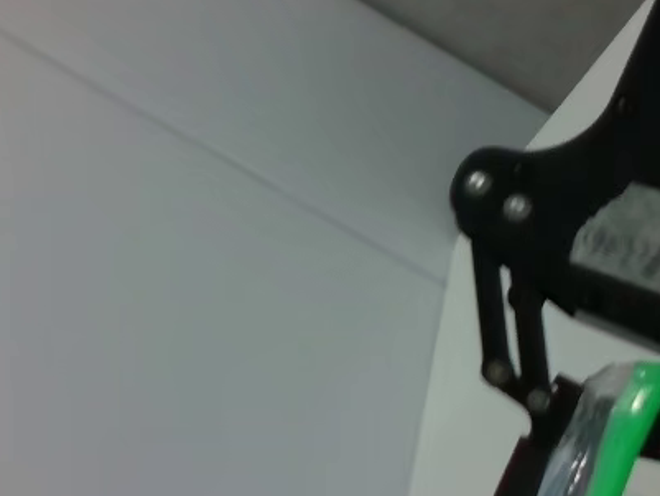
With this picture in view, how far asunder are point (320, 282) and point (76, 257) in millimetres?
193

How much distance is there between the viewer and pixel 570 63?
103.8 cm

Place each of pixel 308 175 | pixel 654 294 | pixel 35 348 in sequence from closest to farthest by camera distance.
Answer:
pixel 654 294 < pixel 35 348 < pixel 308 175

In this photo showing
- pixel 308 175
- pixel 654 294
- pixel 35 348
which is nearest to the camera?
pixel 654 294

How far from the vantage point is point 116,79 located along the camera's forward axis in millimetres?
788

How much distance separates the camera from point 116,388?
62.1 centimetres

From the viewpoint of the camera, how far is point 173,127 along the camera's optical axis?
2.585 ft

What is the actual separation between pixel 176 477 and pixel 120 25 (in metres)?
0.400

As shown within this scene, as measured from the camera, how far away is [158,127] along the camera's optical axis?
779 mm

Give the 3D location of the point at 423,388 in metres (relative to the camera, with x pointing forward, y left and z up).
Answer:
(0.758, -0.071, -0.106)

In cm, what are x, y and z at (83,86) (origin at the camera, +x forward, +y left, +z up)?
(76.4, 18.8, 12.3)

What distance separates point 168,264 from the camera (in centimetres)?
70.2

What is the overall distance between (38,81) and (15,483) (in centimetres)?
32.2

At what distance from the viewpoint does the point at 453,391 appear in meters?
0.724

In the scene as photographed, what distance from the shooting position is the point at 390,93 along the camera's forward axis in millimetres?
971

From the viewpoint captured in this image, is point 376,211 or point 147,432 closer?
point 147,432

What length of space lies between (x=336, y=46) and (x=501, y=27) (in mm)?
175

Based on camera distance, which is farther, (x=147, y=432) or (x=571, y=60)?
(x=571, y=60)

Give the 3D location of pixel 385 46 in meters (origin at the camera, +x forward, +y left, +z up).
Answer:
(1.013, -0.055, 0.200)

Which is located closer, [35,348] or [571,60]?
[35,348]

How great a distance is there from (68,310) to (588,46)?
0.619 meters

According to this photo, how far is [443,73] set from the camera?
3.408 feet

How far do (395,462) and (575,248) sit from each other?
20.06 inches
